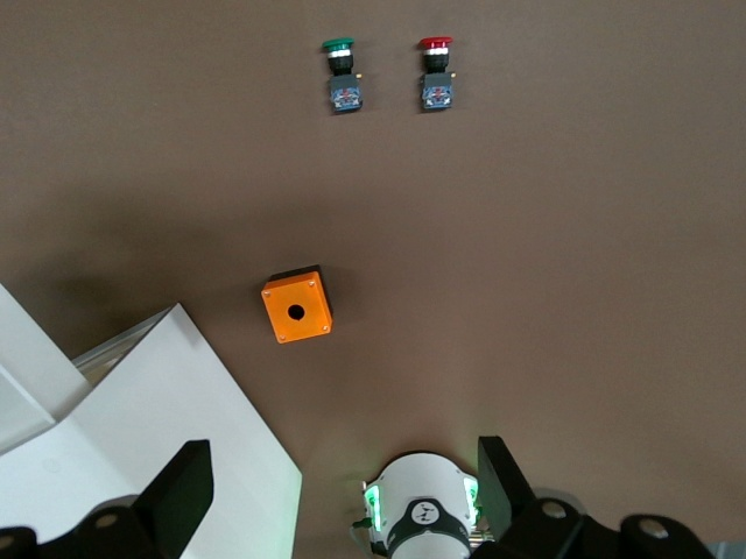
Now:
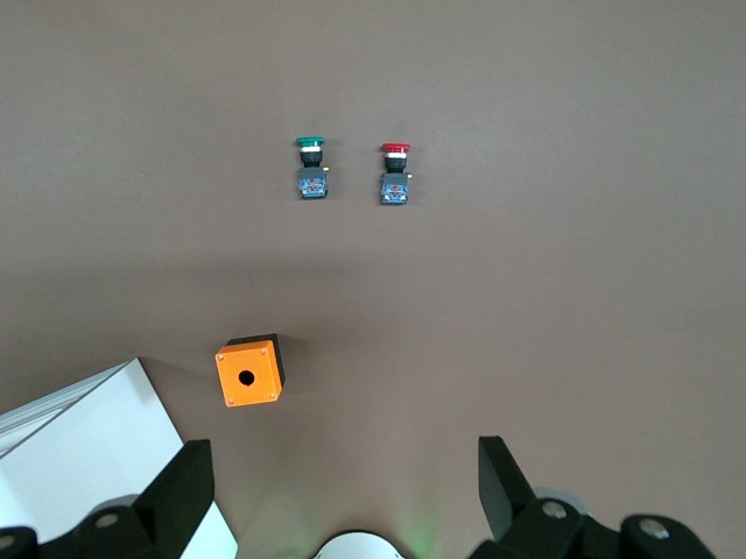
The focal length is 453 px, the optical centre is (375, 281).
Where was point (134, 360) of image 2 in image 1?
[177, 305]
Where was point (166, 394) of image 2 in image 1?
[214, 335]
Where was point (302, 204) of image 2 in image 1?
[336, 120]
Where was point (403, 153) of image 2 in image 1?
[445, 48]
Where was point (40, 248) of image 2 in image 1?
[62, 196]
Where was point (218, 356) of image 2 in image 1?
[264, 293]
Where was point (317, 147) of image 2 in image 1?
[347, 50]
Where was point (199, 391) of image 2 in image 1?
[247, 330]
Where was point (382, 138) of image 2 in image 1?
[419, 33]
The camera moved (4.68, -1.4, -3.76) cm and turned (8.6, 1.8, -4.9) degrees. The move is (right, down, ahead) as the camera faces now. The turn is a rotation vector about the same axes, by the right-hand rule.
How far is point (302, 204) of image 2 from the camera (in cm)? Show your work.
In image 1: (336, 120)
Lens distortion: small
Without the rotation = (336, 120) rotated by (-8.6, -1.8, 4.9) degrees = (334, 190)
Disparity in x = 334 - 302 = 32 px
Pixels from centre = 334 - 375 = -41 px
Depth = (focal length * move right - pixels from centre * move ahead) / disparity = (453 * 4.68 - (-41) * (-3.76)) / 32 = (2120.04 - 154.16) / 32 = 1965.88 / 32 = 61.4 cm
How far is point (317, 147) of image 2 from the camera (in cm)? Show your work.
In image 1: (347, 50)
Lens distortion: small
Without the rotation = (347, 50) rotated by (-8.6, -1.8, 4.9) degrees = (351, 128)
Disparity in x = 351 - 317 = 34 px
Pixels from centre = 351 - 375 = -24 px
Depth = (focal length * move right - pixels from centre * move ahead) / disparity = (453 * 4.68 - (-24) * (-3.76)) / 34 = (2120.04 - 90.24) / 34 = 2029.8 / 34 = 59.7 cm
